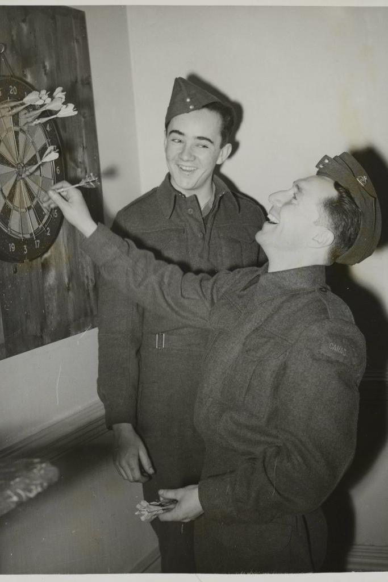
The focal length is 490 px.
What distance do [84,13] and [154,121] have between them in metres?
0.33

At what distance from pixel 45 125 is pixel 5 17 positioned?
0.80 ft

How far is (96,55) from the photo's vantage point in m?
1.38

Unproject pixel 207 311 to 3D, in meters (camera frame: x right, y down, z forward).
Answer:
(0.03, 0.05, 1.15)

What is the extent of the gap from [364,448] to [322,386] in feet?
3.02

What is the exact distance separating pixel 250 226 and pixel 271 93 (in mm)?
401

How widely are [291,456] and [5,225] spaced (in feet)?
2.62

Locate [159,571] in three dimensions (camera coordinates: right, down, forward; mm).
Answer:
(-109, 881, 1529)

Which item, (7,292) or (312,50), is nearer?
(7,292)

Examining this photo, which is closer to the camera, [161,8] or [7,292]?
[7,292]

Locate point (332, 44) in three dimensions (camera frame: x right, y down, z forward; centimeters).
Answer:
(39, -70, 138)

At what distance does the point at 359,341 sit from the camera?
95 centimetres

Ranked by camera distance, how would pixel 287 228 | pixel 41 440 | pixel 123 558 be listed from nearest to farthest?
pixel 287 228
pixel 41 440
pixel 123 558

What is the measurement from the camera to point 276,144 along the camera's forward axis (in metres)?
1.46

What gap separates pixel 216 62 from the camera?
1.44 metres

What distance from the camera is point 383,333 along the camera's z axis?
157 centimetres

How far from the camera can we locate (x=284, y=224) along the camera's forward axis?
1010 mm

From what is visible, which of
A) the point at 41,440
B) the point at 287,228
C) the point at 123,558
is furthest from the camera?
the point at 123,558

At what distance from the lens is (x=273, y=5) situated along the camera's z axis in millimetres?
1317

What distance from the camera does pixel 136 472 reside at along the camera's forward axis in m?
1.32

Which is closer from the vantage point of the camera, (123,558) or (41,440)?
(41,440)

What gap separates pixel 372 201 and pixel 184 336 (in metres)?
0.60

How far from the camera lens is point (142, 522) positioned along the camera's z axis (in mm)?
1638
